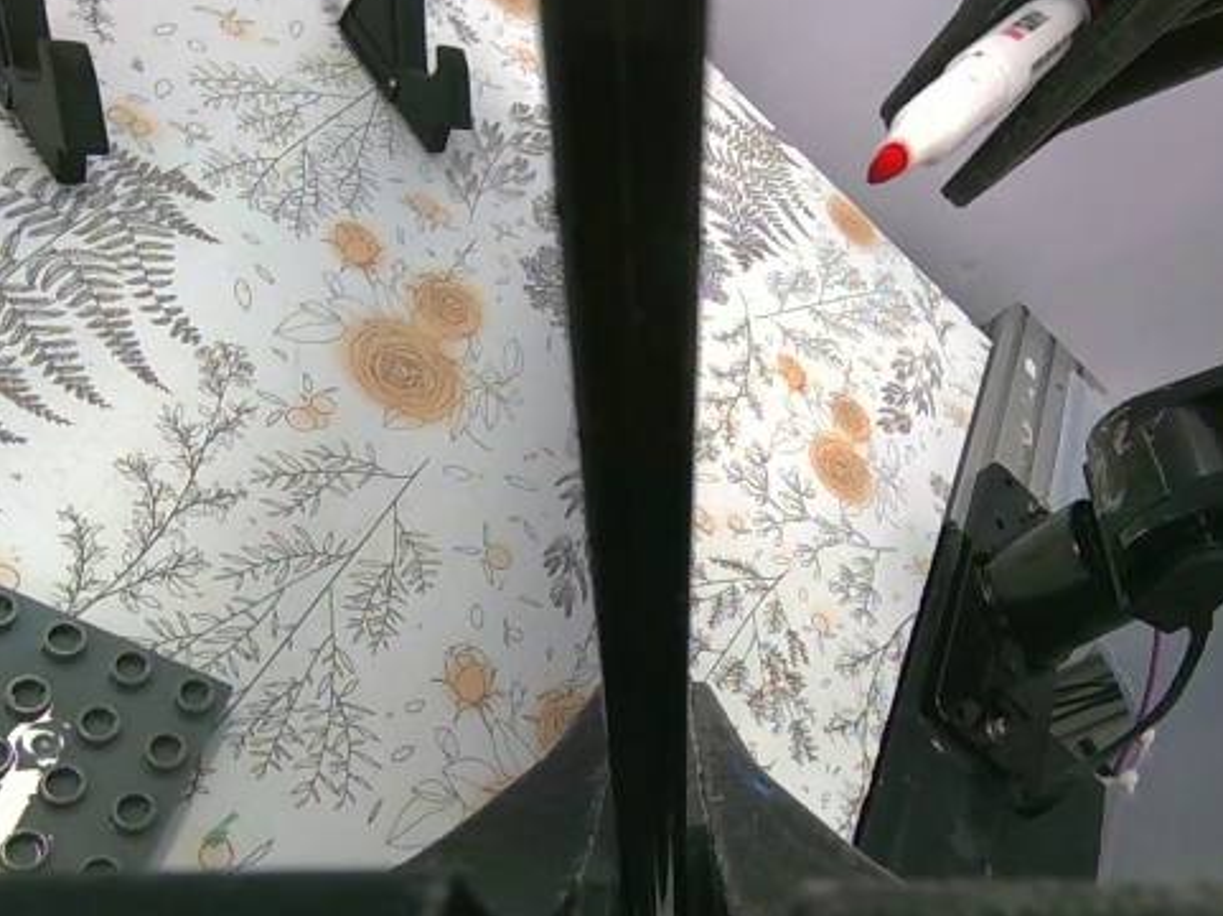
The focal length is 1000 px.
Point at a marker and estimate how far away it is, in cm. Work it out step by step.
Position in the image: (1000, 67)
Edge pixels: (954, 59), (1005, 113)
Span in the image = √((1005 - 954)² + (113 - 59)²) = 74 px
Real span ≈ 1.0 cm
Distance = focal length × real span / span in the image = 1000 × 1.0 / 74 = 13.5 cm
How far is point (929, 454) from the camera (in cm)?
54.1
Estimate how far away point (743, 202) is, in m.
0.551
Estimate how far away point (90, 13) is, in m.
0.345
